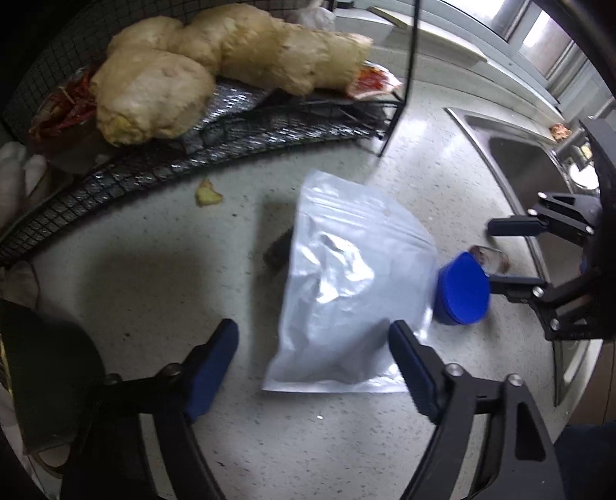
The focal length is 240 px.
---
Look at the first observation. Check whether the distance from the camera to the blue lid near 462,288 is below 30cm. yes
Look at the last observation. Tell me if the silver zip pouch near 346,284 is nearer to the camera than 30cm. yes
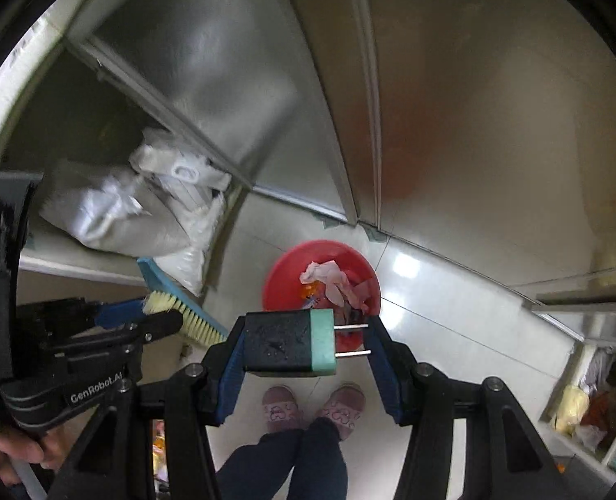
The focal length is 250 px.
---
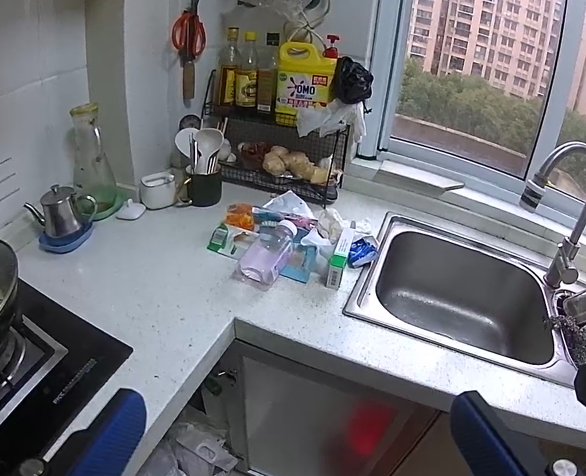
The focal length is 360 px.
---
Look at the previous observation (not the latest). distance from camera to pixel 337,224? approximately 67.4cm
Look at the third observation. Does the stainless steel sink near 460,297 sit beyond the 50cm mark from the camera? yes
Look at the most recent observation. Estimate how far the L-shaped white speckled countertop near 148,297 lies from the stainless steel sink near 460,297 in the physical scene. approximately 76.3cm
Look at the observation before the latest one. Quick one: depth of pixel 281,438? approximately 45.6cm
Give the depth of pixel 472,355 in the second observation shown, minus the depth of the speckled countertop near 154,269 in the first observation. 38.6cm
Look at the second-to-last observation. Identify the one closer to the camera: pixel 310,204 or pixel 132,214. pixel 132,214
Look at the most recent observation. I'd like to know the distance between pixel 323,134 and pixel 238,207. approximately 26.5cm
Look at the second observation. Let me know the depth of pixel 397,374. approximately 7.2cm
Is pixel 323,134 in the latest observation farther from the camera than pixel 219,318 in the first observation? yes
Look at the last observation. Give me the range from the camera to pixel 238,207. approximately 74.5cm
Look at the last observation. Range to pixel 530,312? approximately 71.6cm
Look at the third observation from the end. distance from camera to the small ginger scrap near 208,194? approximately 15.7cm
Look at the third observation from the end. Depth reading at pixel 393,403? approximately 13.0cm
